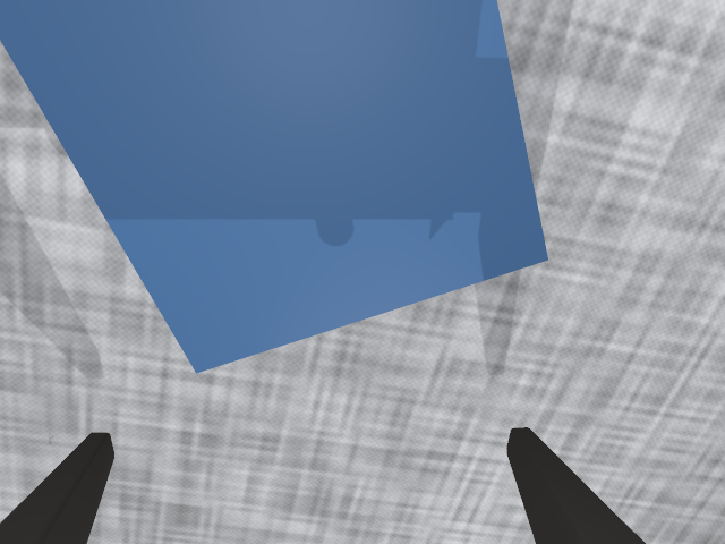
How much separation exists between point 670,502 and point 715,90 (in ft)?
0.292

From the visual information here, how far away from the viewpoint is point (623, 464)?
0.119 meters

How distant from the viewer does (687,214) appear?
94 millimetres

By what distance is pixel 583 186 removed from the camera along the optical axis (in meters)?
0.090

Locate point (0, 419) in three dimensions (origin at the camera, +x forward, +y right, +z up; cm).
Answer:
(10.1, -6.9, -2.8)

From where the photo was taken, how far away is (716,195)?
9.3 centimetres

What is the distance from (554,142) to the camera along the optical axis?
8.6 centimetres

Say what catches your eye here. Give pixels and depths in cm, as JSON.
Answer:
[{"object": "tile", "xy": [287, 153], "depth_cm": 7.4}]

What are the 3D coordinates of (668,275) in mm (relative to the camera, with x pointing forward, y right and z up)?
(99, 53, -1)

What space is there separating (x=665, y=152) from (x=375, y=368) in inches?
2.34

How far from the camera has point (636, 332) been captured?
0.341ft

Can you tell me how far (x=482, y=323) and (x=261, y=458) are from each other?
5.2cm

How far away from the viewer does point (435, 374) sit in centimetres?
10.5

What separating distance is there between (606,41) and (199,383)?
0.087 metres

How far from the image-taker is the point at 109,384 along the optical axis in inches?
3.92
